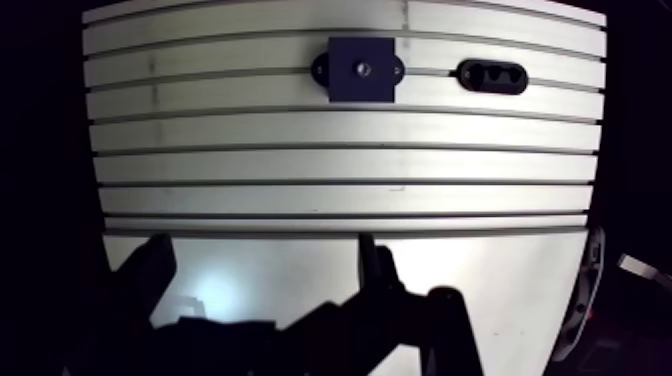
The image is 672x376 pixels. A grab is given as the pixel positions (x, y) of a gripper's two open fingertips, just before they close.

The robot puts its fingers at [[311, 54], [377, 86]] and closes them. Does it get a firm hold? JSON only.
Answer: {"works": false, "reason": "finger_hits_object"}

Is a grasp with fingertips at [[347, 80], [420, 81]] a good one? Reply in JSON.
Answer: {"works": false, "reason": "finger_hits_object"}

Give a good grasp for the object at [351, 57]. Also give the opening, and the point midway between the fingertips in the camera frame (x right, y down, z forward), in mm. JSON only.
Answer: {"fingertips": [[321, 69], [398, 70]], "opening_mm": 90, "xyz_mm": [33, -150, 428]}

